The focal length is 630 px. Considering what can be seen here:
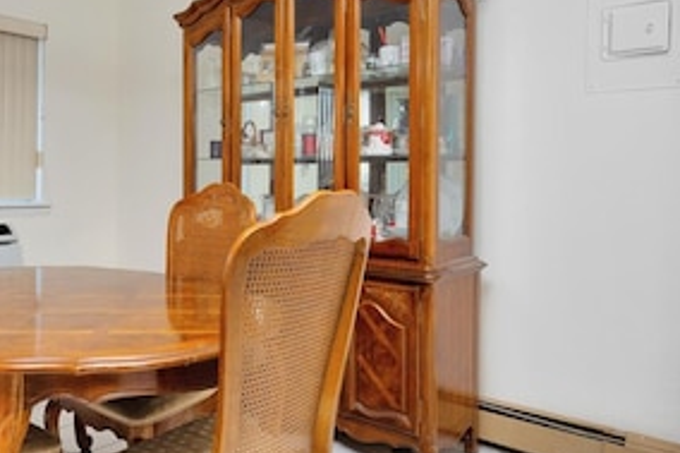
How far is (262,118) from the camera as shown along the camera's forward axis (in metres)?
2.82

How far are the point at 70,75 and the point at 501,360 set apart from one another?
3.10m

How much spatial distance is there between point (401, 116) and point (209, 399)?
4.26 ft

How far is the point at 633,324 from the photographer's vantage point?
8.21 ft

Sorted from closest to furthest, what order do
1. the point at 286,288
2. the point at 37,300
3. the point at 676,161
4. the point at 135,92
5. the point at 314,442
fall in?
1. the point at 286,288
2. the point at 314,442
3. the point at 37,300
4. the point at 676,161
5. the point at 135,92

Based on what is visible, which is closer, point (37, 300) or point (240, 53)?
point (37, 300)

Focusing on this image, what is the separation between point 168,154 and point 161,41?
74 cm

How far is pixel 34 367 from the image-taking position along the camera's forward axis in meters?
1.15

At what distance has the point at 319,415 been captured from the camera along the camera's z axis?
55.1 inches

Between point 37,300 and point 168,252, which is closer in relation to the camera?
point 37,300

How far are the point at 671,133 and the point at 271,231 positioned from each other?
188 centimetres

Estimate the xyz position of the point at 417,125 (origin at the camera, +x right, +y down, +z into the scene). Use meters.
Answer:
(0.27, -0.39, 2.41)

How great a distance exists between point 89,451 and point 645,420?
6.93ft

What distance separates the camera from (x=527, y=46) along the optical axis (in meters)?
2.65

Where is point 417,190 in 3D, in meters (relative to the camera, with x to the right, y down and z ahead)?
(0.27, -0.14, 2.42)

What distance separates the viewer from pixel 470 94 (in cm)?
269

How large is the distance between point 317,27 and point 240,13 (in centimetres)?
42

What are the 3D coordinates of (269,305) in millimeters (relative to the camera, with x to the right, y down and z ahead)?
(-135, 140, 1131)

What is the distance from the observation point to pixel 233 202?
2.33m

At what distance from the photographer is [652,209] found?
245cm

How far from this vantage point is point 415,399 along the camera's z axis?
241cm

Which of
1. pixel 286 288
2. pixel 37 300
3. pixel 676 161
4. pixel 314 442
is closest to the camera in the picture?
pixel 286 288

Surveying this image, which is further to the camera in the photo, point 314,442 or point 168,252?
point 168,252
